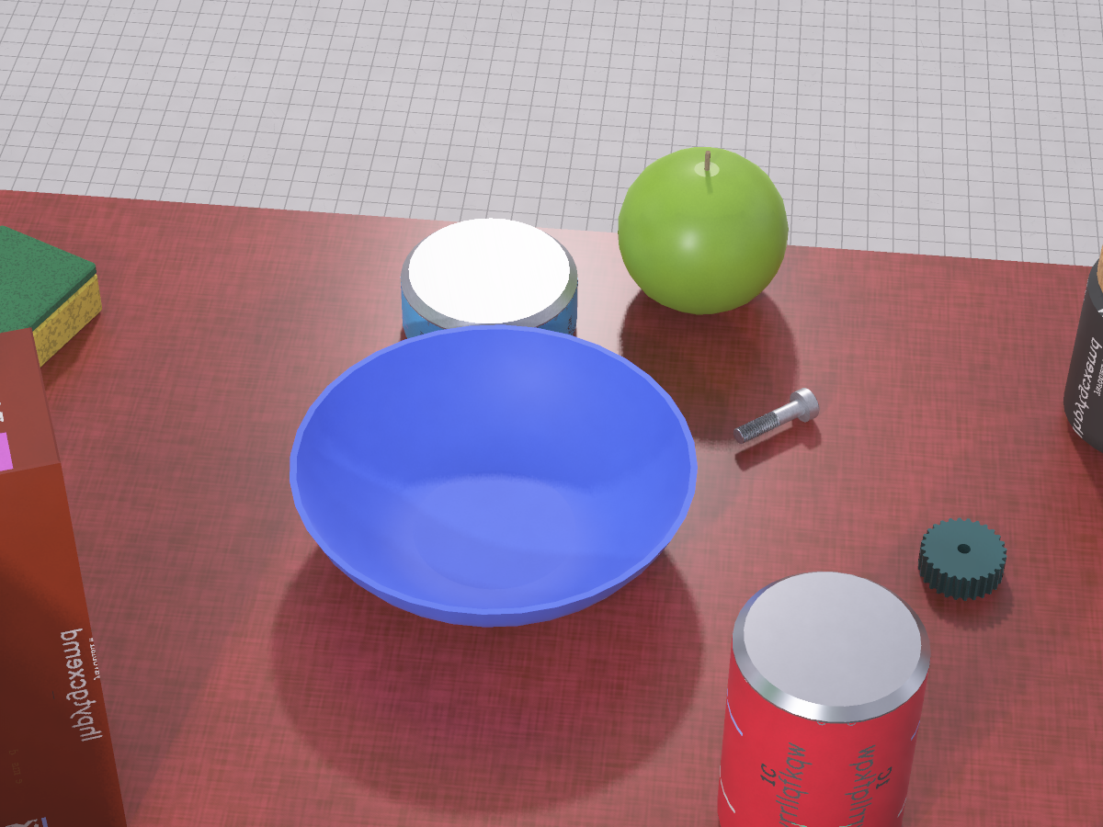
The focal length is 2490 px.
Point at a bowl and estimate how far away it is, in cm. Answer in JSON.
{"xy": [493, 474], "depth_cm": 113.5}
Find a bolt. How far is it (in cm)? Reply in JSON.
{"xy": [781, 415], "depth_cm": 115.4}
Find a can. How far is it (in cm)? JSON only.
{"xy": [489, 279], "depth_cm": 118.5}
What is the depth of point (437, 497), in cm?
112.4
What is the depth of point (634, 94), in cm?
280.6
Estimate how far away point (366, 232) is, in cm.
126.4
